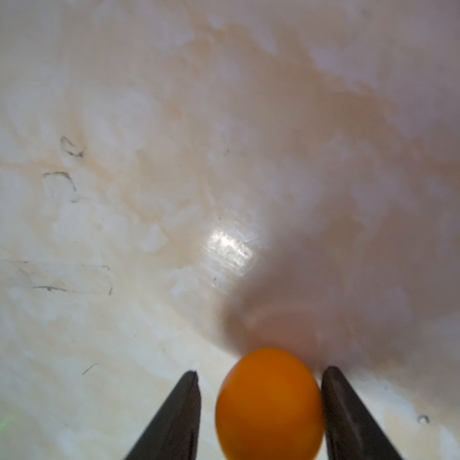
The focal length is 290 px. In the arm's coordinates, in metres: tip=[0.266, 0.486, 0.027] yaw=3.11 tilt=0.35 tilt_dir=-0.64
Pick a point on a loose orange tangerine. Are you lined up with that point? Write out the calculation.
Loose orange tangerine: pixel (270, 416)
Going straight down, the gripper lands at: (258, 386)
Offset right in the picture ≈ 0.007 m
Offset up in the picture ≈ 0.005 m, after correcting for the viewing angle (in raw pixels, the point is below the landing spot)
Picture right, in the arm's axes = (cos(yaw), sin(yaw)) = (cos(3.11), sin(3.11)) = (-1.000, 0.032)
Picture up, in the arm's axes = (-sin(yaw), cos(yaw)) = (-0.032, -1.000)
Move = offset right · picture right + offset up · picture up = 0.007 · (-1.000, 0.032) + 0.005 · (-0.032, -1.000) = (-0.007, -0.005) m
Target = tip + move = (0.266, 0.486) + (-0.007, -0.005) = (0.259, 0.481) m
Length of the move = √((-0.007)² + (-0.005)²) = 0.009 m
Lined up (within 0.02 m)? 0.009 < 0.02, so yes
